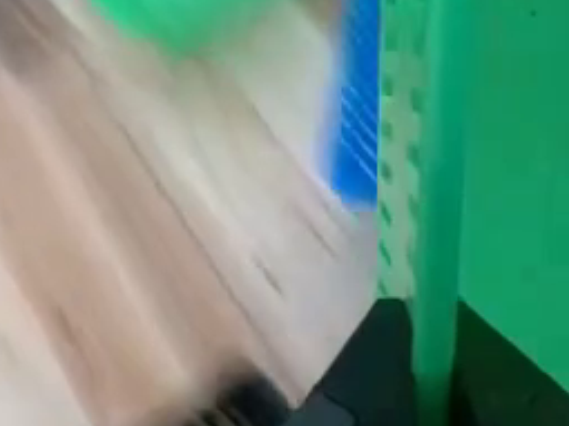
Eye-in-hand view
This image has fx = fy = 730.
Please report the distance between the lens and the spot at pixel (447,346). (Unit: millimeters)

approximately 82 millimeters

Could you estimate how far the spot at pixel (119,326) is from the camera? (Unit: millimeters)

approximately 316 millimeters

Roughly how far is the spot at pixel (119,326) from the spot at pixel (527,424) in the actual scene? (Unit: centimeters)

approximately 26.8 centimeters

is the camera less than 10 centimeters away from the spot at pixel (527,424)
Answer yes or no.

yes

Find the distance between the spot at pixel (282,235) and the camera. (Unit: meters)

approximately 0.310 meters

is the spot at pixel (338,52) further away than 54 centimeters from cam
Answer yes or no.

no

